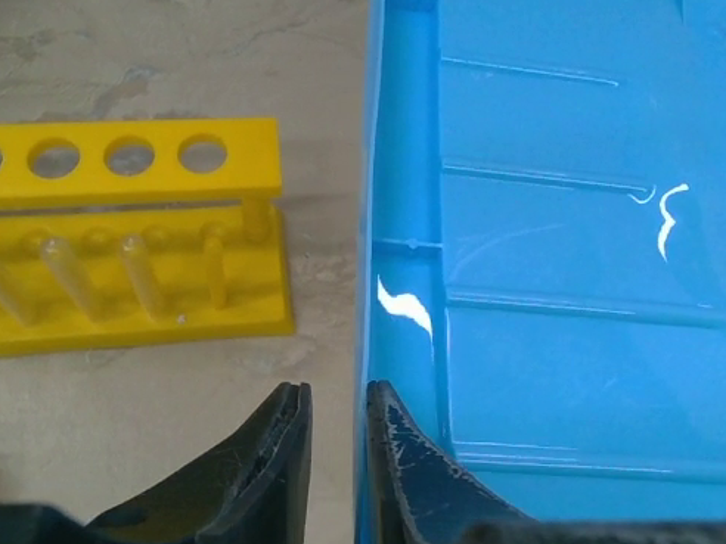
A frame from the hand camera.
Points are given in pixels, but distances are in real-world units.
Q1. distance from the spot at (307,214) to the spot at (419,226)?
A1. I'd say 21.5cm.

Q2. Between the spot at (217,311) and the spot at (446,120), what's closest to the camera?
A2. Going with the spot at (446,120).

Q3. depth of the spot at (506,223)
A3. Estimated at 18.3cm.

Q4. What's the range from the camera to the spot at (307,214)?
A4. About 38.8cm.

